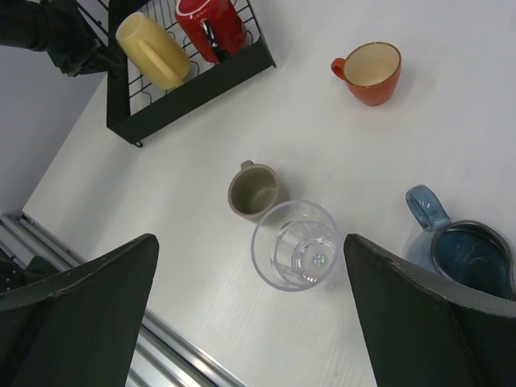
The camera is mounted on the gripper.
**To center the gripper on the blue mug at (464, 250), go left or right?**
right

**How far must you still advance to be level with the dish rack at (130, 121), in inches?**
13.0 inches

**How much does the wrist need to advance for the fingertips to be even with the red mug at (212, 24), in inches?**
16.1 inches

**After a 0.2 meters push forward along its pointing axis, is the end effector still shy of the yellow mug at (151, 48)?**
yes

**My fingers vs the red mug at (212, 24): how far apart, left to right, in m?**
0.062 meters to the left

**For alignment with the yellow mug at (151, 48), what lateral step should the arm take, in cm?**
15.7 centimeters to the left

